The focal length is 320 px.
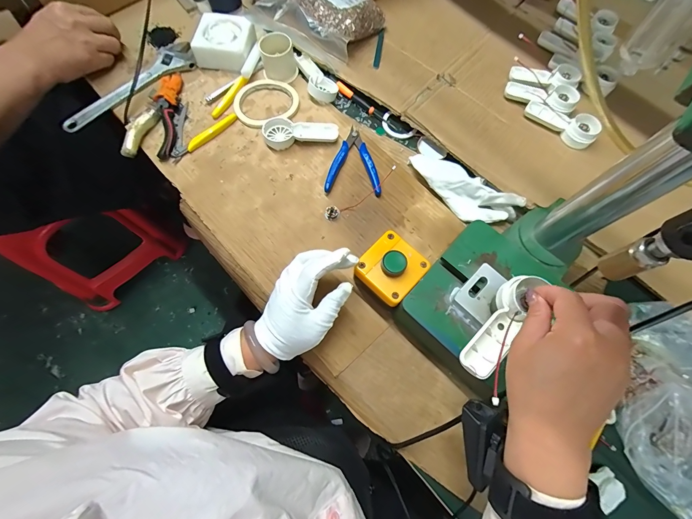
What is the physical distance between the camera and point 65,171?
58.3 centimetres

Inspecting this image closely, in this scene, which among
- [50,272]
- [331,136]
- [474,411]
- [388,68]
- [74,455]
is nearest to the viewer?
[74,455]

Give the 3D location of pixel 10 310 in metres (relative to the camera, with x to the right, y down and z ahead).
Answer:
(-1.036, 0.158, 0.984)

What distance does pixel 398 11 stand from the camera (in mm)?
585

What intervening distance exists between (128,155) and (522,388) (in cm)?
55.0

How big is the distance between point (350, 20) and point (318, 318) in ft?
1.536

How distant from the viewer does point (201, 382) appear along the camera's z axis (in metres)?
0.356

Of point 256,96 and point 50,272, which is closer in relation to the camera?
point 256,96

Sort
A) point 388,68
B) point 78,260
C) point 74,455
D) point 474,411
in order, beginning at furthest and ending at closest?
point 78,260 > point 388,68 > point 474,411 > point 74,455

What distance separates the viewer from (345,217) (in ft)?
1.481

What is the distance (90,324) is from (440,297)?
1.185 metres

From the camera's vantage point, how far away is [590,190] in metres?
0.311

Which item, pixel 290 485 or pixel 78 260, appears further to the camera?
pixel 78 260

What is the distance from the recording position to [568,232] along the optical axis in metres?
0.352

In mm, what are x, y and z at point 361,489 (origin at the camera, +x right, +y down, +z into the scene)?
(20, 304, 421)

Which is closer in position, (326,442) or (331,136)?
(326,442)

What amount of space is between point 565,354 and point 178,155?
0.525m

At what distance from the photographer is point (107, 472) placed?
0.214m

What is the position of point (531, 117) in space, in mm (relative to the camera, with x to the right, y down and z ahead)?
(302, -230, 516)

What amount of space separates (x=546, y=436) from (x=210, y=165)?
495mm

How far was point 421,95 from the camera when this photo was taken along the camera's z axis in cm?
52.0

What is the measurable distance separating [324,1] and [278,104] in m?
0.186

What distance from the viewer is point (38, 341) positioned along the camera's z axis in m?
1.021
